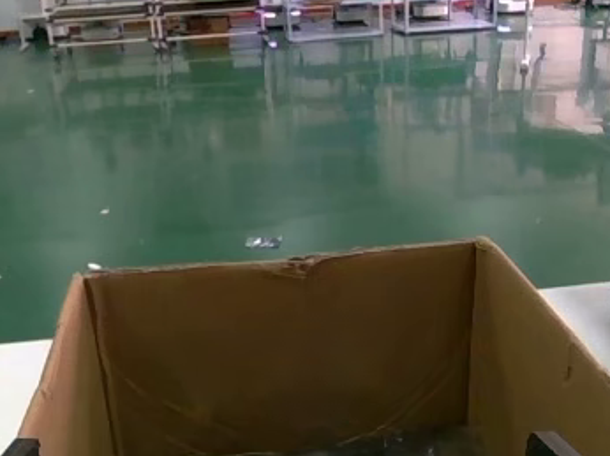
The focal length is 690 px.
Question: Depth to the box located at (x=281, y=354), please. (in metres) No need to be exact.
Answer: 0.43 metres

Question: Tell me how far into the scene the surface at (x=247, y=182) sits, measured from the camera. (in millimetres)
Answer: 3230 millimetres

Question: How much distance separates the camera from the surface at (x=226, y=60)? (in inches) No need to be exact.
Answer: 223 inches

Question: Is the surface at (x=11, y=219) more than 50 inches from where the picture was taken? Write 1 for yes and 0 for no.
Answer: 1

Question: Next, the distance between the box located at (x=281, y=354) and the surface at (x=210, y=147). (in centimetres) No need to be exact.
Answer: 334 centimetres

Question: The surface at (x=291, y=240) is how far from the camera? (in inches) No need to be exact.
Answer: 105 inches

